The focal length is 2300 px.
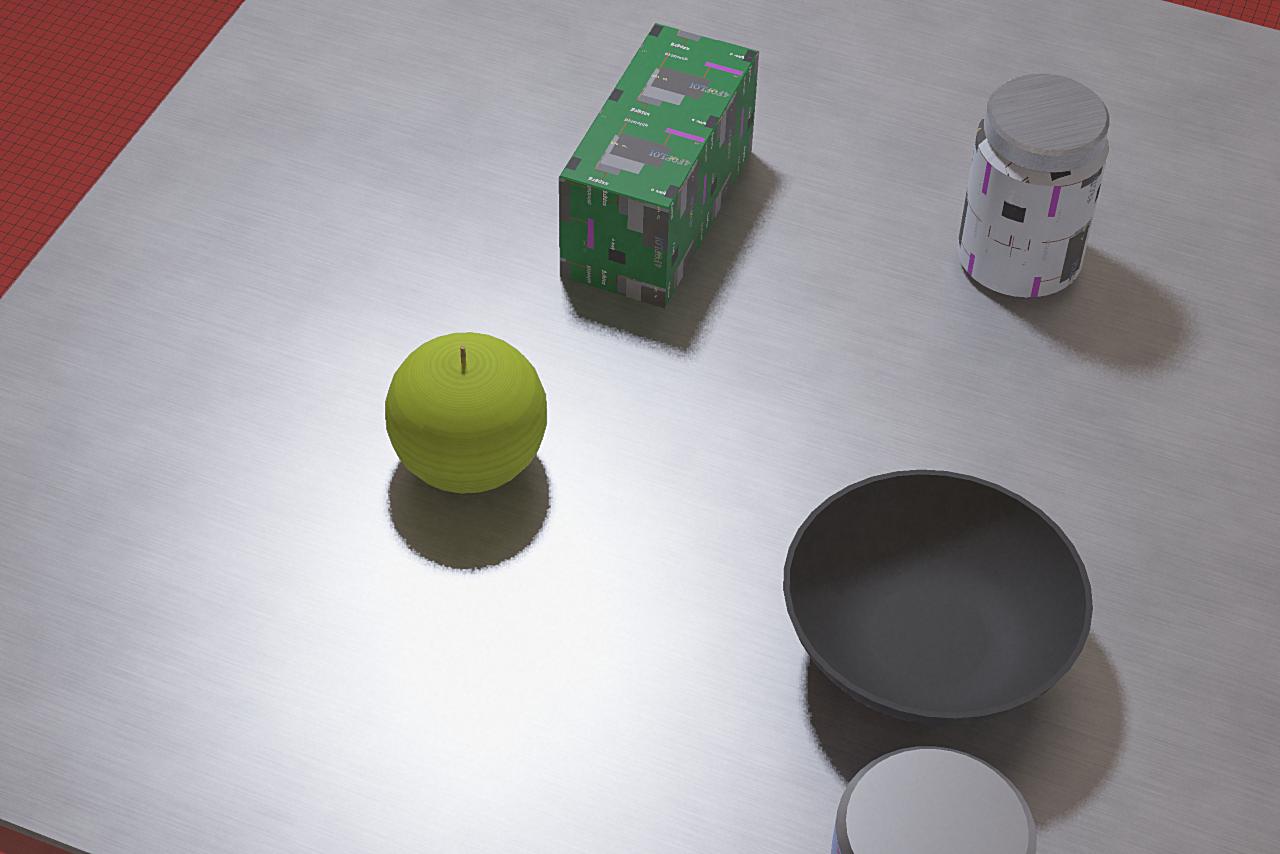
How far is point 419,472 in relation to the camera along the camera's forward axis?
109.8 cm

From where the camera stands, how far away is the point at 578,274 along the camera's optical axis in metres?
1.219

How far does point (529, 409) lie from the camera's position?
109.2 centimetres

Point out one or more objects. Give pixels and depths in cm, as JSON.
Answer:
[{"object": "bowl", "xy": [937, 596], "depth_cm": 108.8}]

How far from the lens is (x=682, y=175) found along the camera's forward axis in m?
1.173

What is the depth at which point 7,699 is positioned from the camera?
104.4cm

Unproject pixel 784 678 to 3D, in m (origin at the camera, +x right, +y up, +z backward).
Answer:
(0.067, -0.116, -1.060)

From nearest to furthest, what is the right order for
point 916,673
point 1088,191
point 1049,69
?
point 916,673 → point 1088,191 → point 1049,69

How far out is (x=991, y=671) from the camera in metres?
1.060

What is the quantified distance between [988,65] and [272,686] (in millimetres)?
579

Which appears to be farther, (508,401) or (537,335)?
(537,335)

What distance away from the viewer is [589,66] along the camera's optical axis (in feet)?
4.394

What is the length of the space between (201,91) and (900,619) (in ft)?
1.727

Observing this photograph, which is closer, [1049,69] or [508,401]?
[508,401]

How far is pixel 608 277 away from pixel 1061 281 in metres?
0.239

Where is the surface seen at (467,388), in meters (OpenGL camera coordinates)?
(-0.081, 0.018, -1.079)

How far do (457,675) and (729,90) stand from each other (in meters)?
0.358

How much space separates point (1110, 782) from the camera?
1027 millimetres
